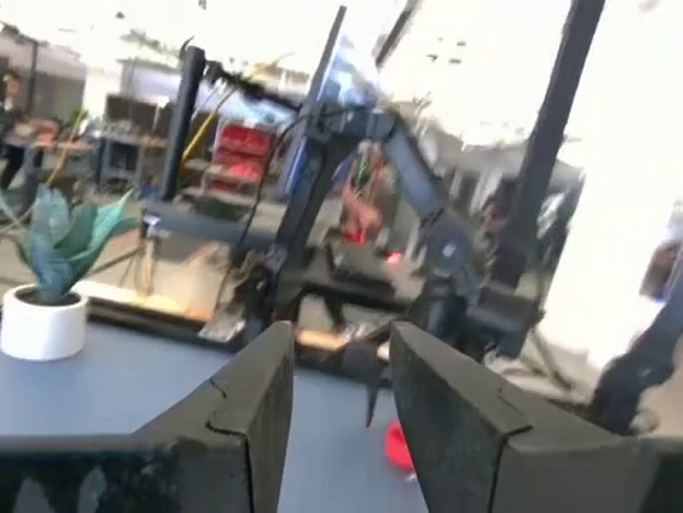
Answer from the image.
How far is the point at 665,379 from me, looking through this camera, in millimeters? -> 758 mm
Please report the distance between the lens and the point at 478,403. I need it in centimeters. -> 6.8 cm
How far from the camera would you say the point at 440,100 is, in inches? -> 179.7 in
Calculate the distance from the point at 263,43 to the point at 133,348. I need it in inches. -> 177.5 in
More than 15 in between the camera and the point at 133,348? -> yes
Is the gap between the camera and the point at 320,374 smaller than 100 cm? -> yes
